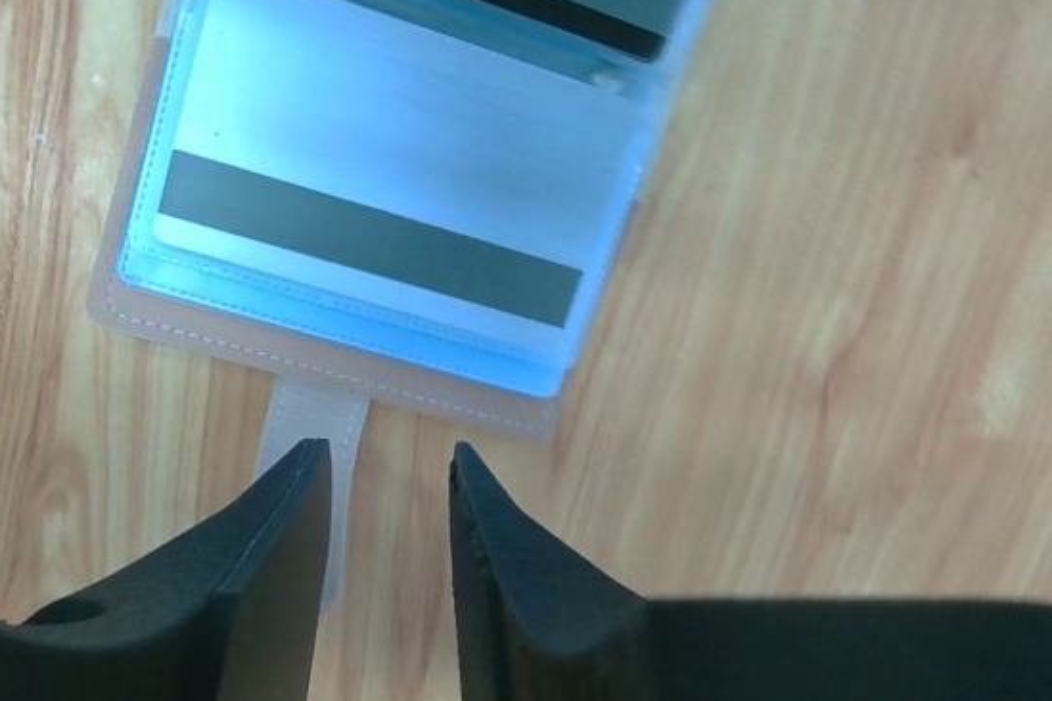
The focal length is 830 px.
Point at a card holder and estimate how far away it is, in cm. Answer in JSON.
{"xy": [397, 136], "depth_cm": 16.1}
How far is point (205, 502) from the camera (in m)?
0.190
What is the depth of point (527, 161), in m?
0.165
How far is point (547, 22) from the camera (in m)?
0.158
